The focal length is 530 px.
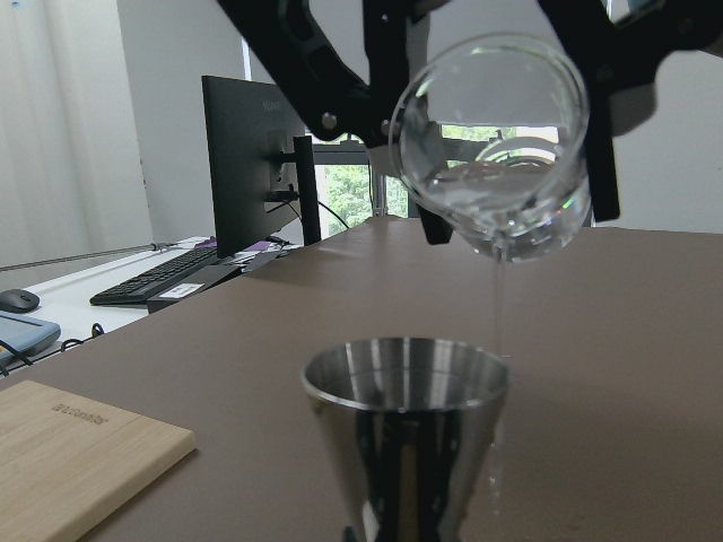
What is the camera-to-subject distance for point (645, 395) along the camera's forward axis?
50.1 centimetres

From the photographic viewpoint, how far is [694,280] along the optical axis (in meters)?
0.81

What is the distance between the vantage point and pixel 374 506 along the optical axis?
0.426 feet

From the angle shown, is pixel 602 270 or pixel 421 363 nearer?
pixel 421 363

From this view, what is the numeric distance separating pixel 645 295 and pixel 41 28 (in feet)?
8.35

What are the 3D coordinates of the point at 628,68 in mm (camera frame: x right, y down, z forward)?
(141, -109, 277)

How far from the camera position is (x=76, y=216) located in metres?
2.44

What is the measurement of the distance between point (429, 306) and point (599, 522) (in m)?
0.43

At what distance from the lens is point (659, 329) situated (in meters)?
0.65

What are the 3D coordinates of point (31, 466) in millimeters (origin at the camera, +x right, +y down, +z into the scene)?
(-260, 152, 411)

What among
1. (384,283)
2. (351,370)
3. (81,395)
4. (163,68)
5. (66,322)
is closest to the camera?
(351,370)

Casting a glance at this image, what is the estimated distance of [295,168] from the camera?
1289 mm

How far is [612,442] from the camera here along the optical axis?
43.5 centimetres

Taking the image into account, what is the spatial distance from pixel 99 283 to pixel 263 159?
55.2 centimetres

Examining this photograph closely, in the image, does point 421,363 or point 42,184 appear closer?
point 421,363

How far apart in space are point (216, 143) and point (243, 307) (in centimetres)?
31.3

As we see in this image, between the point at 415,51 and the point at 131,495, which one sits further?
the point at 131,495

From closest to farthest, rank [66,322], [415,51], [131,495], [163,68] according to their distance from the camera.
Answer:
1. [415,51]
2. [131,495]
3. [66,322]
4. [163,68]

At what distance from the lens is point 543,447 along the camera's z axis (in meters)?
0.43

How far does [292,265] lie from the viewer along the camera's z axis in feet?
3.30

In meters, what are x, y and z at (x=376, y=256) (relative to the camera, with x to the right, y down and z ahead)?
(0.029, -0.034, 1.041)

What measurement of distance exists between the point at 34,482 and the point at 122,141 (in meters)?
2.18

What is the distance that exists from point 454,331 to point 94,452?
1.378 ft
